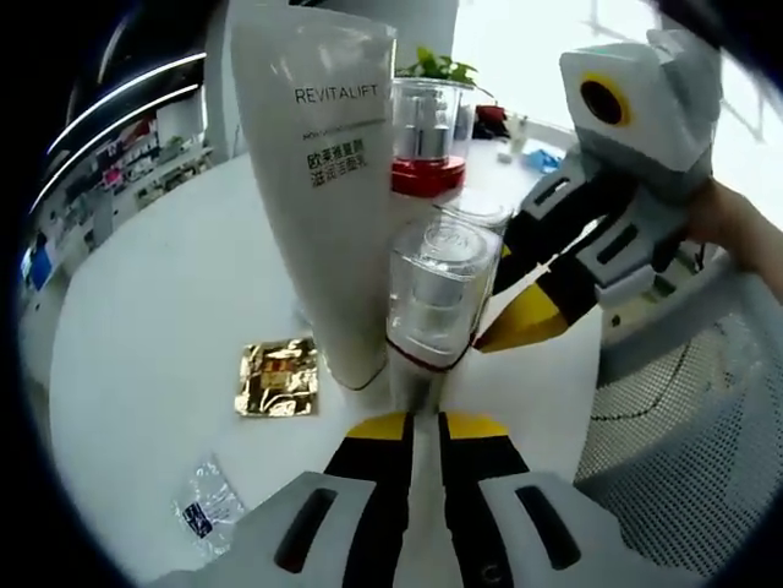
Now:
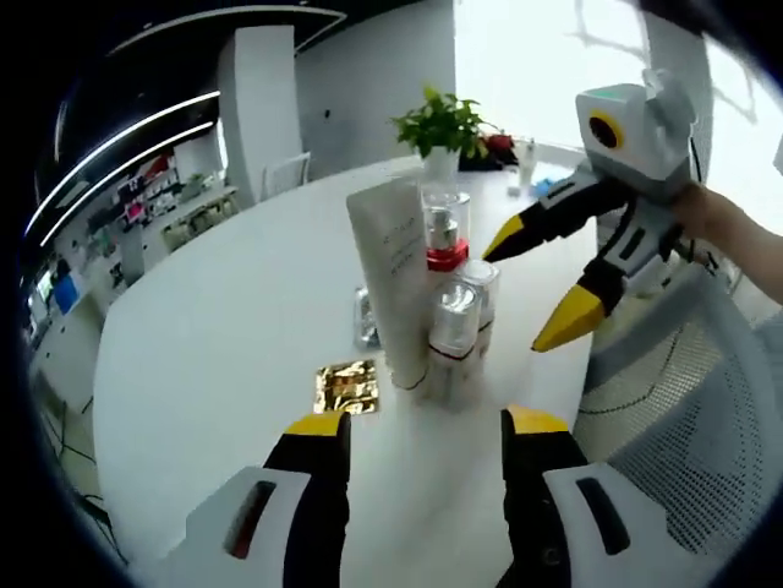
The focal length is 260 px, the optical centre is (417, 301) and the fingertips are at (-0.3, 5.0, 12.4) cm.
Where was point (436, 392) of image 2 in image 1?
[397, 395]
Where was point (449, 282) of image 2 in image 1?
[431, 217]
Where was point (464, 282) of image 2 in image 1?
[458, 218]
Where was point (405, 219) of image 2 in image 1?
[355, 83]
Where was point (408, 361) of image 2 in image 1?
[351, 351]
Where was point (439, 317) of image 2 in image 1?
[404, 288]
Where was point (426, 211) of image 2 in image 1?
[399, 95]
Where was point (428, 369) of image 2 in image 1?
[386, 364]
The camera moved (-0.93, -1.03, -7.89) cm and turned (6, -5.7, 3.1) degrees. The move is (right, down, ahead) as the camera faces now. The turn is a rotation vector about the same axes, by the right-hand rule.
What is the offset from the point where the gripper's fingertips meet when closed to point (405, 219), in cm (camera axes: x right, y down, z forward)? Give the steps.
In image 1: (355, 83)
Lens distortion: too large to triangulate
Estimated depth ≈ 13.6 cm
Right of the camera = (x - centre x) × depth / focal length = (405 - 417) × 13.6 / 260 = -0.6 cm
Down from the camera = (y - centre y) × depth / focal length = (219 - 301) × 13.6 / 260 = -4.3 cm
Offset = (right, down, depth) - fingertips = (-0.6, -4.3, 13.6) - (-0.3, 5.0, 12.4) = (-0.3, -9.3, 1.2) cm
Between the fingers? no
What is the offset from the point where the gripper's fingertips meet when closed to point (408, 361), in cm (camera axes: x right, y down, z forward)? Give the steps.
In image 1: (351, 351)
Lens distortion: small
With the camera's turn undone = (351, 351) rotated by (-6, 5.7, -3.1) degrees = (380, 382)
Disparity in x = 380 - 408 = -28 px
Pixels from centre = 380 - 417 = -37 px
Depth = (focal length × move right - pixels from centre × move ahead) / disparity = (260 × (-0.93) - (-37) × (-7.89)) / (-28) = (-241.8 - 291.93) / (-28) = -533.73 / (-28) = 19.1 cm
Right of the camera = (x - centre x) × depth / focal length = (408 - 417) × 19.1 / 260 = -0.7 cm
Down from the camera = (y - centre y) × depth / focal length = (361 - 301) × 19.1 / 260 = 4.4 cm
Offset = (right, down, depth) - fingertips = (-0.7, 4.4, 19.1) - (-0.3, 5.0, 12.4) = (-0.4, -0.6, 6.7) cm
Between the fingers? no
